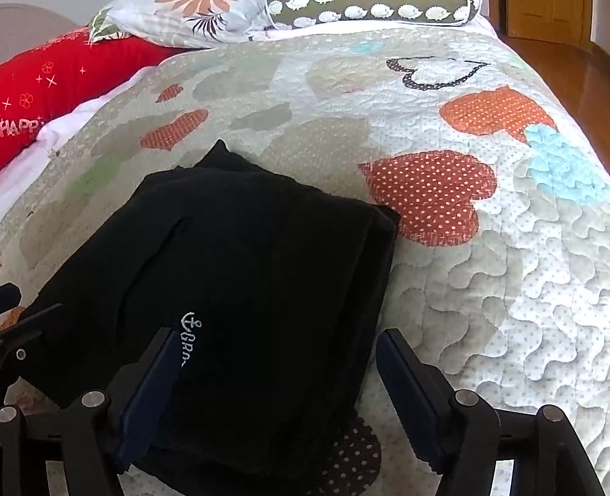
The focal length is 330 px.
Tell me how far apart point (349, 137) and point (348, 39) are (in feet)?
1.015

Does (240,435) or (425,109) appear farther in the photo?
(425,109)

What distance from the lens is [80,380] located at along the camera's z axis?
0.127 metres

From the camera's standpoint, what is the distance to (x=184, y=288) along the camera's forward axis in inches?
5.76

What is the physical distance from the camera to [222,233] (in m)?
0.158

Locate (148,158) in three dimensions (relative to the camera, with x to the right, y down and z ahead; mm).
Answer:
(-169, -99, 321)

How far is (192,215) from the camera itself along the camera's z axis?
168mm

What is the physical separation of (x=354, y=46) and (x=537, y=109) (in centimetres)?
28.3

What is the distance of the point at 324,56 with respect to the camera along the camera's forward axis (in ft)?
1.313

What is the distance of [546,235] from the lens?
0.165m

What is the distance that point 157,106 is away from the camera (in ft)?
1.367

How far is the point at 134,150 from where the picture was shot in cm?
34.7

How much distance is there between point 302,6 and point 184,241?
560 millimetres

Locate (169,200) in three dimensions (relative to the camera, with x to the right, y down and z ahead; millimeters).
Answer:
(-78, -28, 178)

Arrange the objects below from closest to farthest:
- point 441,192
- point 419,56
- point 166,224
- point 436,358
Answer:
1. point 436,358
2. point 166,224
3. point 441,192
4. point 419,56

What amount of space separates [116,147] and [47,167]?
17.8cm

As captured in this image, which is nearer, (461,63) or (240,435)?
(240,435)

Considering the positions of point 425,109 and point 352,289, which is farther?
point 425,109

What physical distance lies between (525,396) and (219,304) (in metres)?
0.150

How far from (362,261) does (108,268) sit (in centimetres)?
13.5

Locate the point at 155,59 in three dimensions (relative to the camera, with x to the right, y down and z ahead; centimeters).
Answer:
(-34.8, -45.2, 63.3)

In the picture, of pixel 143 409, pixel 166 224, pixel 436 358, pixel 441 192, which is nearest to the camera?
pixel 143 409

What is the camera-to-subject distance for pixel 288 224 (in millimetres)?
154
